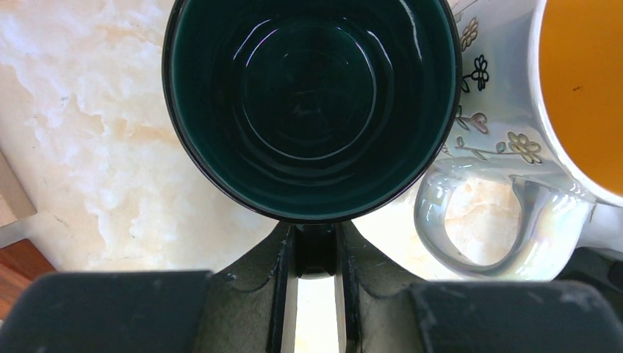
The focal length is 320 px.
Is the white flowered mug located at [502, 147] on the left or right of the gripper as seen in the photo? Relative to my fingers, the white flowered mug located at [502, 147] is on my right.
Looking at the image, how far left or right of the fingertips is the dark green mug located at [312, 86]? Lining my fingers up with the dark green mug located at [312, 86] takes a sideways move of 0.2 centimeters to the left.
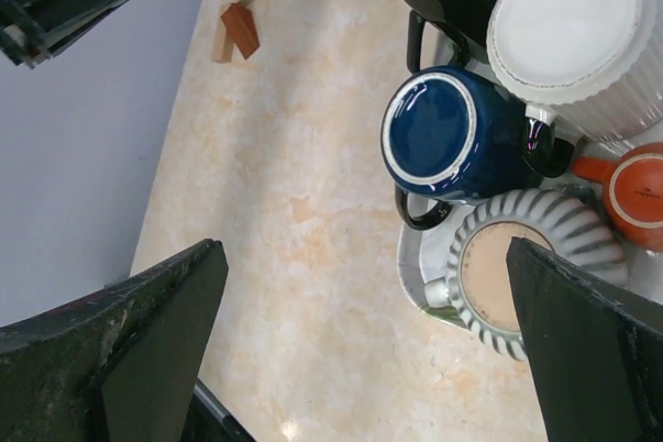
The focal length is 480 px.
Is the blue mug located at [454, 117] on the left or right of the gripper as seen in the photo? Relative to my fingers, the blue mug located at [454, 117] is on my right.
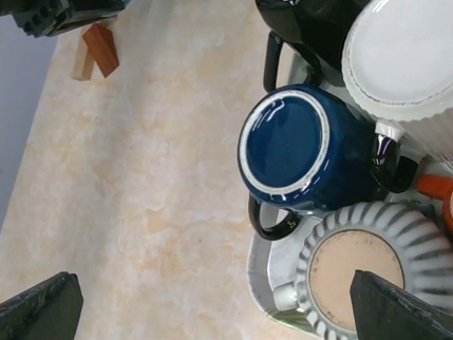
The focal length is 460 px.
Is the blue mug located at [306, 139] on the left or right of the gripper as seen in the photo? Relative to my fingers, the blue mug located at [306, 139] is on my right.
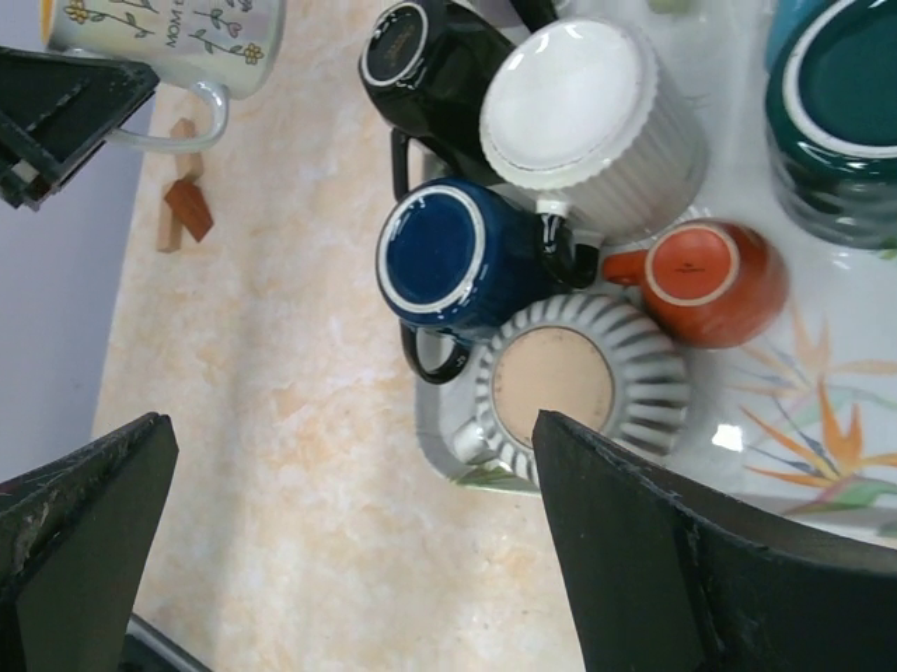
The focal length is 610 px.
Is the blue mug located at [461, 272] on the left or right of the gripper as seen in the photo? Relative to my fingers, the blue mug located at [461, 272] is on my right.
